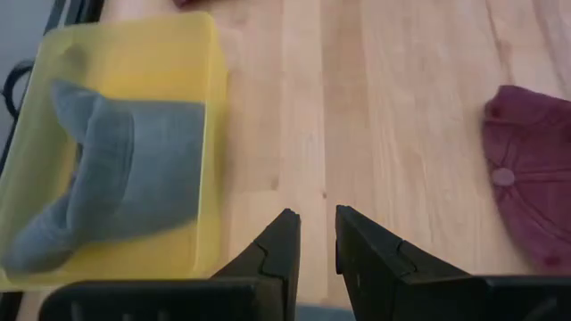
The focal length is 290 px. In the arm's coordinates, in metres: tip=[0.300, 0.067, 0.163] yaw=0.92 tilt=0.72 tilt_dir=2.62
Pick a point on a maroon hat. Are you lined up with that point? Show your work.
Maroon hat: at (526, 130)
Going straight down, the gripper lands at: (319, 249)
Error right in the picture ≈ 0.186 m
Error up in the picture ≈ 0.097 m
Picture right, in the arm's axes = (cos(yaw), sin(yaw)) = (cos(0.92), sin(0.92)) = (0.606, 0.796)
Picture up, in the arm's axes = (-sin(yaw), cos(yaw)) = (-0.796, 0.606)
Move = error right · picture right + error up · picture up = 0.186 · (0.606, 0.796) + 0.097 · (-0.796, 0.606) = (0.036, 0.207) m
New position = tip + move = (0.300, 0.067) + (0.036, 0.207) = (0.336, 0.274) m
Distance to move = √(0.036² + 0.207²) = 0.210 m
Lined up (within 0.02 m)? 0.210 ≥ 0.02, so no
